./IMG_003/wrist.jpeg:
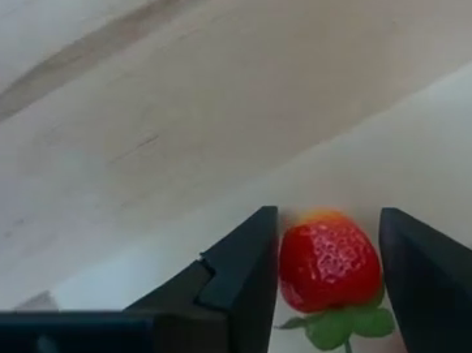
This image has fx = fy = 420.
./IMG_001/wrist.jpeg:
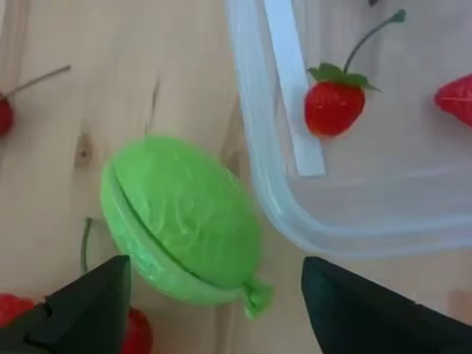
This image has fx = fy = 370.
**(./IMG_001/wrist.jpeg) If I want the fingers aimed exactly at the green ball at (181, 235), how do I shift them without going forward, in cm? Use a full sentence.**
To line the gripper up with the green ball at (181, 235), it should move 1.1 cm left and 0.5 cm up.

